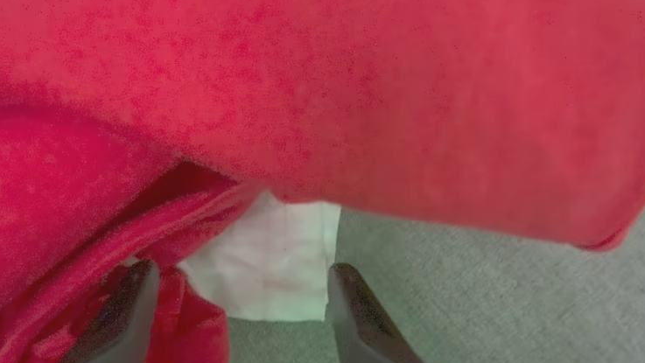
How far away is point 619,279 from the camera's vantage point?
0.191 meters

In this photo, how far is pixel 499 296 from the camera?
17.1cm

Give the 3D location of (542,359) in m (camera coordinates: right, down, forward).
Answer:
(0.078, 0.064, 0.170)

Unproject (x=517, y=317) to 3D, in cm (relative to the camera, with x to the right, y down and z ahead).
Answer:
(6.9, 5.0, 17.1)

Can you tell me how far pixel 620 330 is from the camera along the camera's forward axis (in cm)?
18.5

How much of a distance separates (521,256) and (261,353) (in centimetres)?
10.5

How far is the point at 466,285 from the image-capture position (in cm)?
16.8

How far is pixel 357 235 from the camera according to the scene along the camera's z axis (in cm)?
15.9

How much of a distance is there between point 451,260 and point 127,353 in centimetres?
12.4

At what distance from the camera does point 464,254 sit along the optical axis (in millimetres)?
171

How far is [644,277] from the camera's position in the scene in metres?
0.196

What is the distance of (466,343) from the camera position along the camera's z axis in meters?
0.162

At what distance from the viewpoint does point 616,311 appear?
0.186m

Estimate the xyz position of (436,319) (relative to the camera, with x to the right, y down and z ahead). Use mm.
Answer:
(39, 49, 161)
